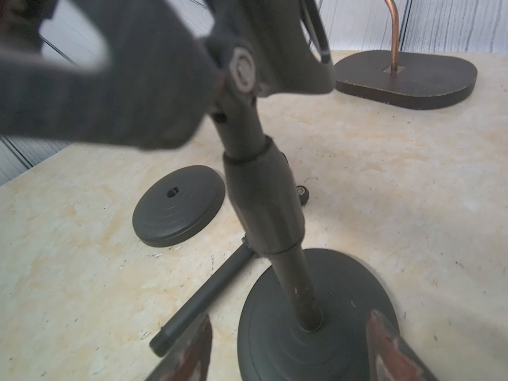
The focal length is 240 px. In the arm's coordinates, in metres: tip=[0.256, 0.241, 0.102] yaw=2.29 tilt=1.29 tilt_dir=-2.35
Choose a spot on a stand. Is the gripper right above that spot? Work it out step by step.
Stand: at (263, 203)
Going straight down, the gripper lands at: (321, 365)
Error right in the image ~ 0.000 m
Error up in the image ~ 0.017 m
Image right, in the arm's axes = (cos(yaw), sin(yaw)) = (cos(2.29), sin(2.29)) = (-0.659, 0.752)
Image up, in the arm's axes = (-sin(yaw), cos(yaw)) = (-0.752, -0.659)
Move = error right * image right + error up * image up = 0.000 * (-0.659, 0.752) + 0.017 * (-0.752, -0.659) = (-0.013, -0.011) m
Goal = tip + move = (0.256, 0.241) + (-0.013, -0.011) = (0.243, 0.230) m
Distance to move = sqrt((-0.013)**2 + (-0.011)**2) = 0.017 m
Lined up (within 0.02 m)? 0.017 < 0.02, so yes
